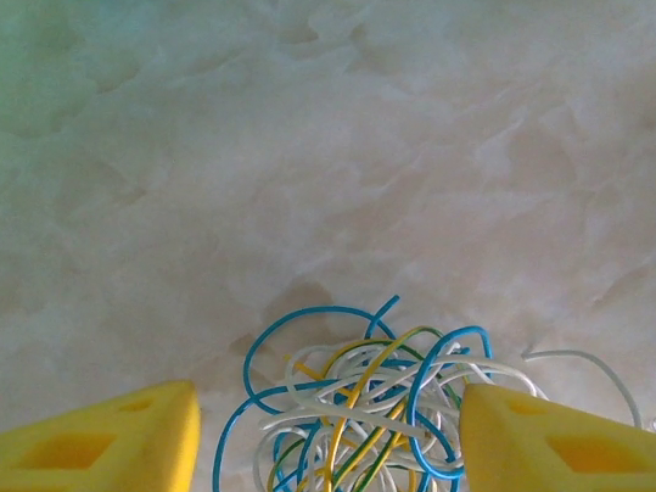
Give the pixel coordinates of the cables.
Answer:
(358, 441)

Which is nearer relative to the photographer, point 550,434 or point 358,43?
point 550,434

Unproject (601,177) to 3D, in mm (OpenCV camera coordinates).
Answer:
(95, -24, 165)

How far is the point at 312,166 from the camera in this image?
0.569ft

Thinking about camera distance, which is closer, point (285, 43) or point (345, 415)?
point (345, 415)

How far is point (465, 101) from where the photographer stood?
0.170 meters

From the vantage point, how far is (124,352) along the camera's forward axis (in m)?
0.174

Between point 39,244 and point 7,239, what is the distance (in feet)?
0.043

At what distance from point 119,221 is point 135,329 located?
41 millimetres

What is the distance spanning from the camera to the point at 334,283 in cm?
17.0

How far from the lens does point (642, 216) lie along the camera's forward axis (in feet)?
0.535

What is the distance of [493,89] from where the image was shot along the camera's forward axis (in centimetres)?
17.0

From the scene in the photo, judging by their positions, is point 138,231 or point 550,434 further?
point 138,231

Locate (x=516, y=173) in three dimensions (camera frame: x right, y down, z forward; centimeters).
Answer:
(6.6, -2.5, 16.7)

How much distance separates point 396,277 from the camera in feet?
0.552

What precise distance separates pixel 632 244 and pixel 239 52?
15.6cm

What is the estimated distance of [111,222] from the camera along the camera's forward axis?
0.178 m

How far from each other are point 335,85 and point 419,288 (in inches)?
3.12
